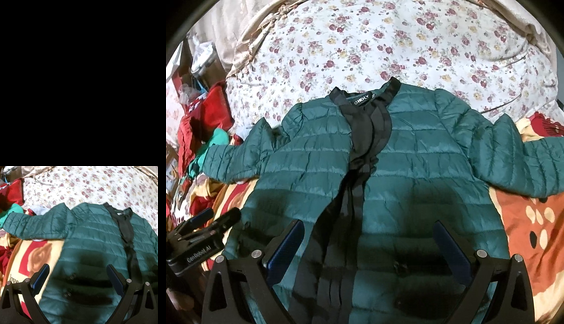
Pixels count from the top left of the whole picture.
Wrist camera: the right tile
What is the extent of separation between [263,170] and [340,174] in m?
0.195

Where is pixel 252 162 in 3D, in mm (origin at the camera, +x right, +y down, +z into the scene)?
(-272, -34, 293)

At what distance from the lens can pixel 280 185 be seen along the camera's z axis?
25.5 centimetres

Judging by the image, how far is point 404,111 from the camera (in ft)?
0.979

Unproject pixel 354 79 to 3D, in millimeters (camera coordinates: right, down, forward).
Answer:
(-31, -265, 358)

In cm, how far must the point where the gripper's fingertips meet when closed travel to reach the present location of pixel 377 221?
5.8

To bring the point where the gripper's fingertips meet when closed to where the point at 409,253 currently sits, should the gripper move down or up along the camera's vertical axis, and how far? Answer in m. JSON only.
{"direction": "down", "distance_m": 0.047}

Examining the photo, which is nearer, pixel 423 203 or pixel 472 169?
pixel 423 203

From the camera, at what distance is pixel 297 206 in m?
0.218

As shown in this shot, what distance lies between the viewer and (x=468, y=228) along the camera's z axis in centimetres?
15.0

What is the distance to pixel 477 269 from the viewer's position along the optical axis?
0.051 meters

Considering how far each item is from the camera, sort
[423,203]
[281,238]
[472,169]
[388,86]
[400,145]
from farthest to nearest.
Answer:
[388,86], [400,145], [472,169], [423,203], [281,238]

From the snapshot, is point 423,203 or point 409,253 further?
point 423,203

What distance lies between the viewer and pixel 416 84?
12.87 inches

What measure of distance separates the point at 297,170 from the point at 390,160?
0.583 feet

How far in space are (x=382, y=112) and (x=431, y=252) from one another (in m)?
0.273

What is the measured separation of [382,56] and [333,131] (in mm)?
250

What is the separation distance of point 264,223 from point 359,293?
0.185 m

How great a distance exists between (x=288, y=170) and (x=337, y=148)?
10.7cm

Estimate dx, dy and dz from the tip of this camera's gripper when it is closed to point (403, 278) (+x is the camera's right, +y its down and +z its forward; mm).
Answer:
(38, 70, 3)

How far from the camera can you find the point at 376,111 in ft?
1.002

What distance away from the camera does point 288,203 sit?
0.735 ft

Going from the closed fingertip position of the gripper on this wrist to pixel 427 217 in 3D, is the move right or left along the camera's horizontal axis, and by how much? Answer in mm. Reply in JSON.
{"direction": "right", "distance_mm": 73}

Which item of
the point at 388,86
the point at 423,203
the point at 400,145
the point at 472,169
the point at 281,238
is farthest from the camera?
the point at 388,86

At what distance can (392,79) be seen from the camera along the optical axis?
0.305m

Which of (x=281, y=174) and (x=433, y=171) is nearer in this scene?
(x=433, y=171)

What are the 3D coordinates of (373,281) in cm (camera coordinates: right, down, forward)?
(0.8, 11.1, 13.5)
